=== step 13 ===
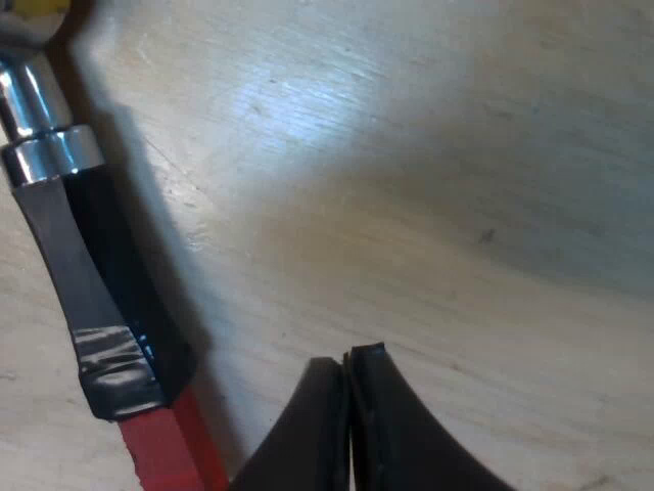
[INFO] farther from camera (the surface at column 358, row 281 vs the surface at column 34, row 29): The surface at column 358, row 281
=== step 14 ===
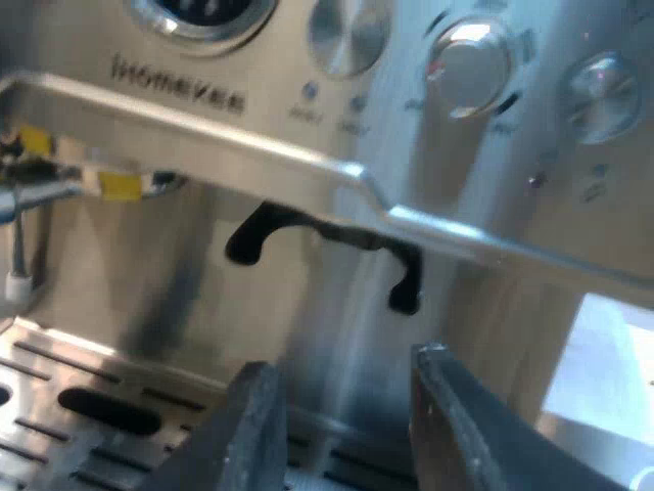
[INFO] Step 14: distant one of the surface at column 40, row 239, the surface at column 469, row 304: The surface at column 40, row 239
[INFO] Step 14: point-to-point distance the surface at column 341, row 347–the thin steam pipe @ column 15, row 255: 7.3 inches
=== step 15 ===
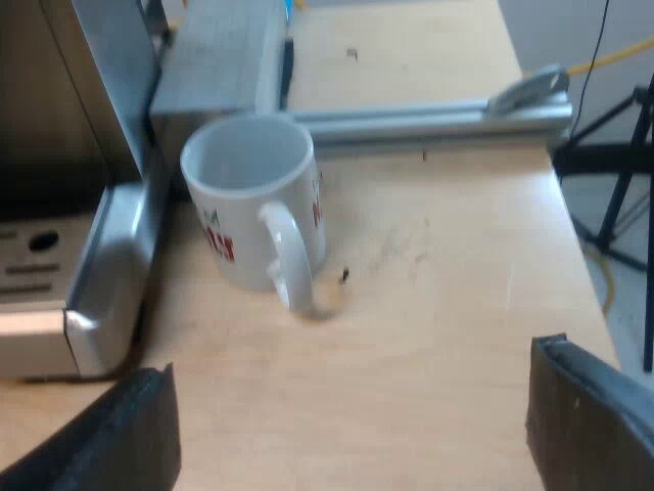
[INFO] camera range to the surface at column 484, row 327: 15.4 inches
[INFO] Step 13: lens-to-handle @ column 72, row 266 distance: 6.7 inches
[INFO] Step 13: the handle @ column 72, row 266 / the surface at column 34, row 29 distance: 2.4 inches
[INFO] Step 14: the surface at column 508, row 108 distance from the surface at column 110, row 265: 10.0 inches
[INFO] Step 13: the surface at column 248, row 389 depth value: 8.2 inches
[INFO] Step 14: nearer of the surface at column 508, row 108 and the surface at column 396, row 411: The surface at column 508, row 108
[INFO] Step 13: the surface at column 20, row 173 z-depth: 6.5 inches
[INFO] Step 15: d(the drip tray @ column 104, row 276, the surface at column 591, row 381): 13.1 inches
